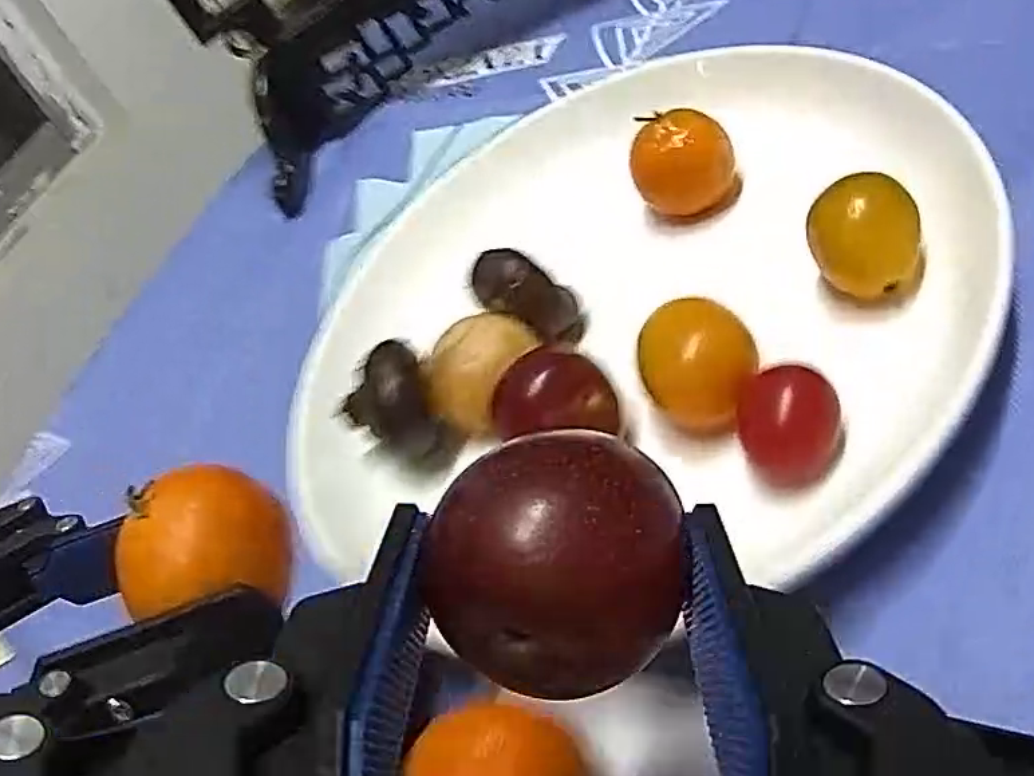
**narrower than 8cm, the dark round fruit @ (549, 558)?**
yep

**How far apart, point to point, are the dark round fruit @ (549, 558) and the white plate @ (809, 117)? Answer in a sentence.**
Measured point to point, the dark round fruit @ (549, 558) and the white plate @ (809, 117) are 25.2cm apart.

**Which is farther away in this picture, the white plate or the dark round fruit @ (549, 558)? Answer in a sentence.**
From the camera's viewpoint, the farther of the white plate and the dark round fruit @ (549, 558) is the white plate.

